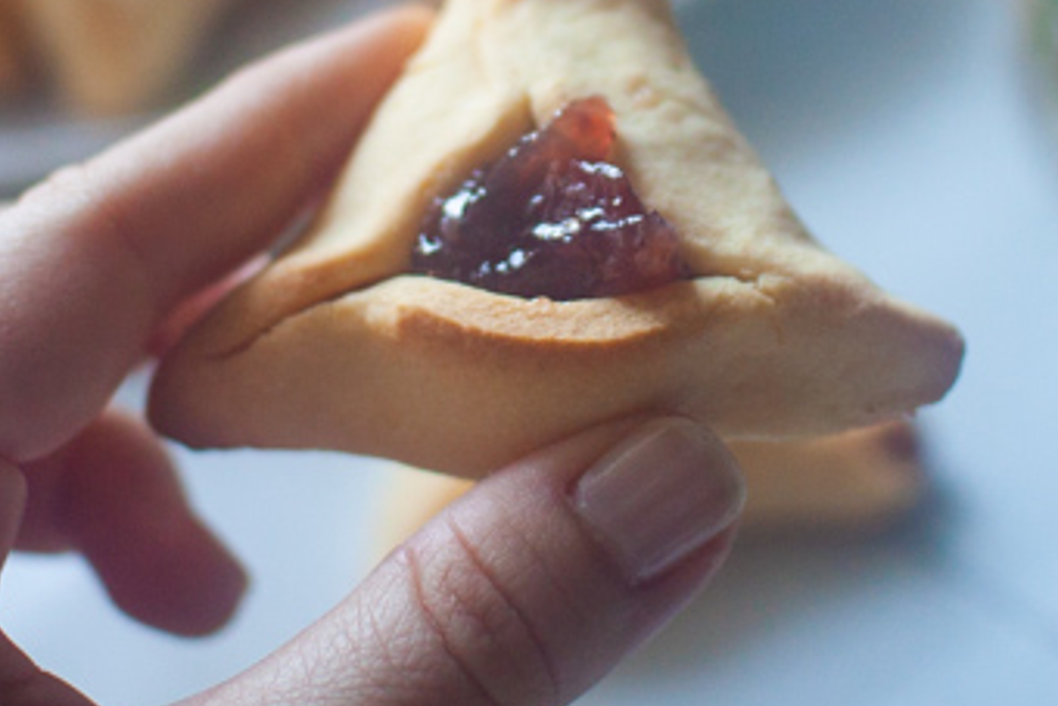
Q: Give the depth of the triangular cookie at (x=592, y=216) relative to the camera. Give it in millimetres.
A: 281 mm
